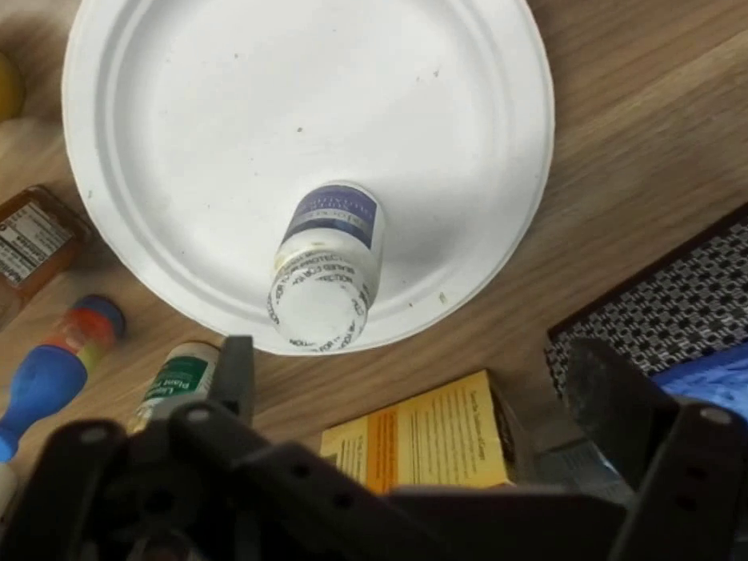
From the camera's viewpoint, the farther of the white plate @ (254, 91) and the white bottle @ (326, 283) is the white plate.
